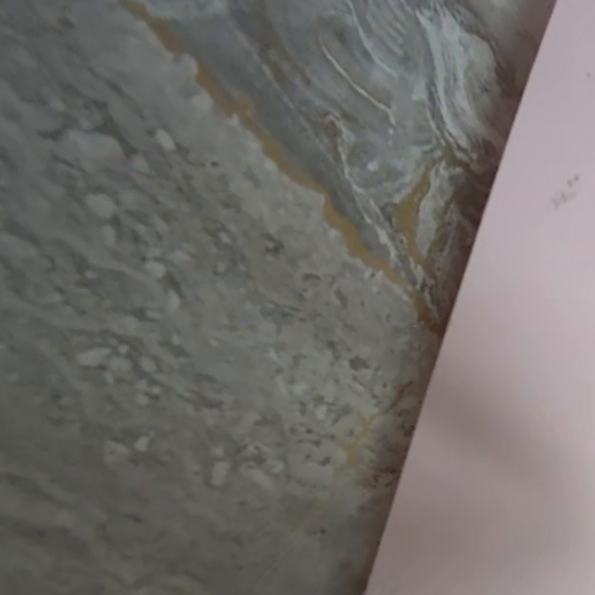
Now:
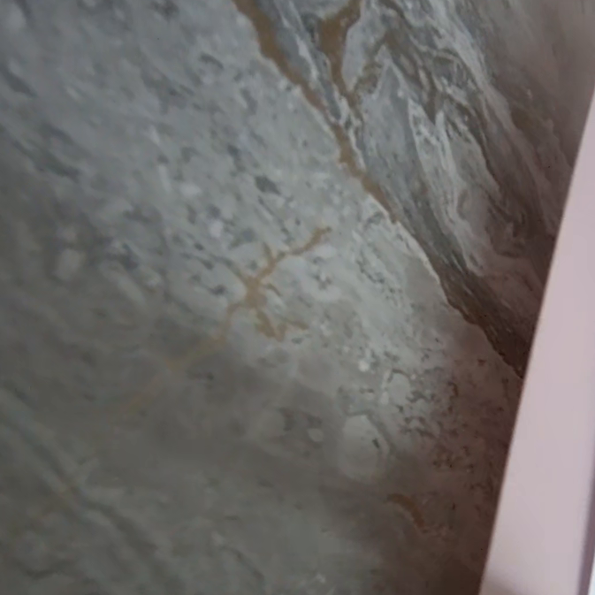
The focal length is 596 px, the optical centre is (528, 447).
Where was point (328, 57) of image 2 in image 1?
[415, 228]
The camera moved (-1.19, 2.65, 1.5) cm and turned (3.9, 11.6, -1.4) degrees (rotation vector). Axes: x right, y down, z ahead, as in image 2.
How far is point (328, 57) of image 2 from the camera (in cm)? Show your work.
In image 1: (415, 228)
Lens distortion: small, but non-square pixels can throw off triangulation
Estimated depth: about 9.6 cm
